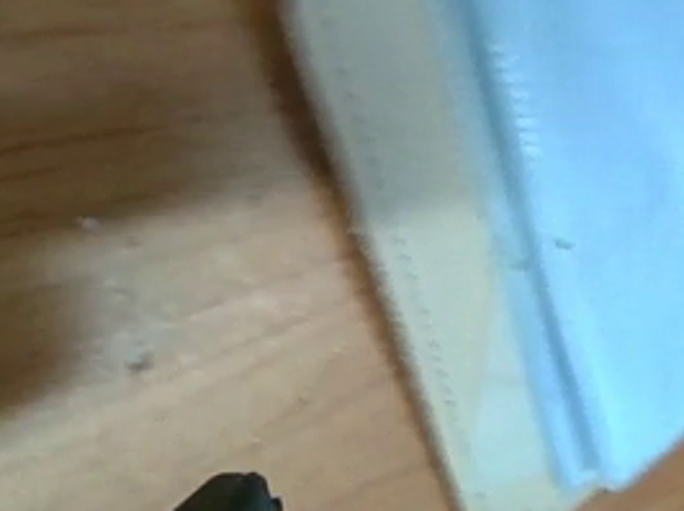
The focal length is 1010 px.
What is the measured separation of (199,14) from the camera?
10.5 centimetres

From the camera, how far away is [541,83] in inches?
4.71

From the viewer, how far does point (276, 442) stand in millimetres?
131

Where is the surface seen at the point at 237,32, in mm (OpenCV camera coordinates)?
(-11, -24, 108)

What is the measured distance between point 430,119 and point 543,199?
0.066ft

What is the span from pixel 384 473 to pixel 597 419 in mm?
34

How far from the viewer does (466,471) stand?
14.8 cm

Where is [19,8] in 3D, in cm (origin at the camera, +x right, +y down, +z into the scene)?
(-3.0, -2.3, 9.5)

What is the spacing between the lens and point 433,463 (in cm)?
14.9

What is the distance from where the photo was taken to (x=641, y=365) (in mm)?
151

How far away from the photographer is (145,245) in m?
0.111

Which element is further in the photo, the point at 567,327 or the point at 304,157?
the point at 567,327

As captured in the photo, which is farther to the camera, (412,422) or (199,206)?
(412,422)

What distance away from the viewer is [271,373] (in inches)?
4.99

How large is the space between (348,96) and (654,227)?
0.054 metres

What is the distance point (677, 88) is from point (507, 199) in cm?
2.9

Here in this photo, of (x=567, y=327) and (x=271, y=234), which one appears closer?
(x=271, y=234)

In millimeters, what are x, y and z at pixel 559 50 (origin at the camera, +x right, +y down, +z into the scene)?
(26, -25, 119)

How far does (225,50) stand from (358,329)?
0.042 m

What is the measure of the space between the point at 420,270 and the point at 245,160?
28mm

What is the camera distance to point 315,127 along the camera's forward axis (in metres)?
0.118
